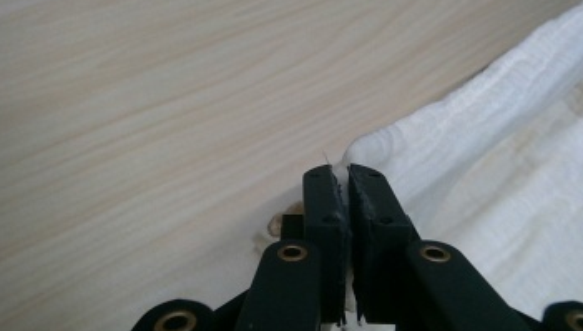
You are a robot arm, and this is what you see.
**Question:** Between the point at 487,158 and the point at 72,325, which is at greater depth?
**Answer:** point at 487,158

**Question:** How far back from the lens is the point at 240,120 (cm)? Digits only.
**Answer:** 21.2

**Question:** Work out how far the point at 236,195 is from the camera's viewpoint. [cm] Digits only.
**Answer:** 18.4

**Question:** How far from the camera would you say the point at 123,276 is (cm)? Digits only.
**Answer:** 16.0

